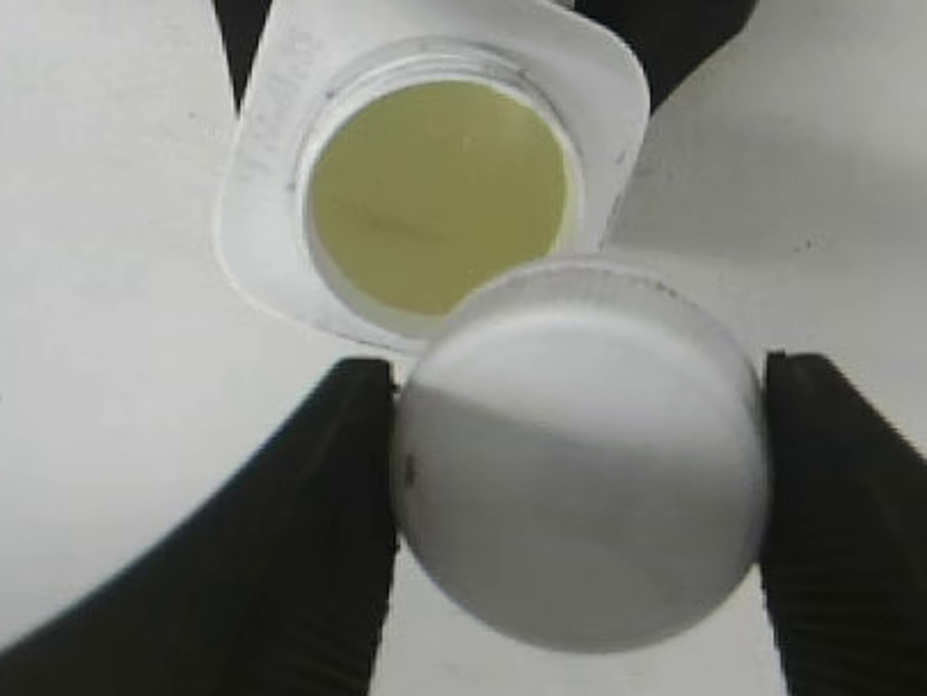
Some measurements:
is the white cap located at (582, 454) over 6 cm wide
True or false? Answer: False.
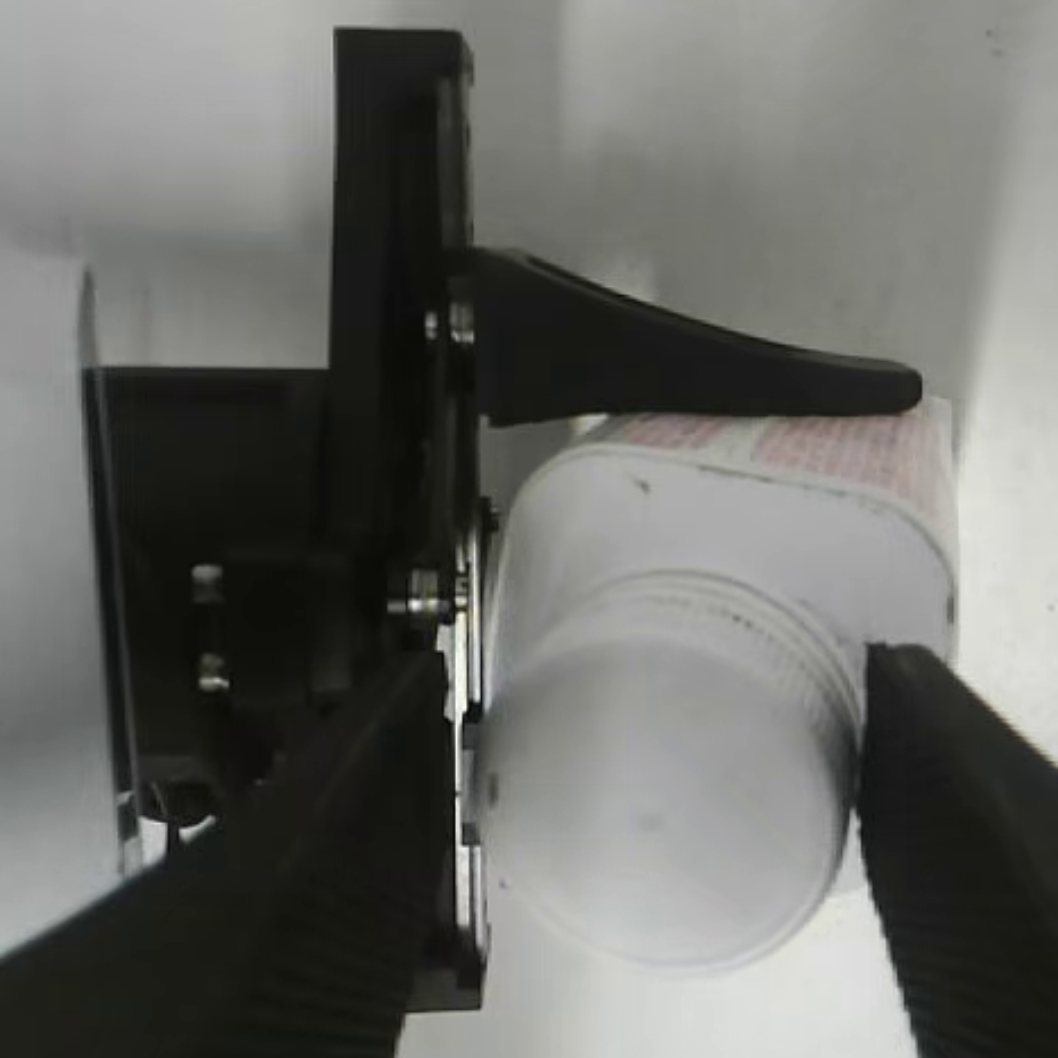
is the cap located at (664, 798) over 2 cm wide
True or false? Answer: True.
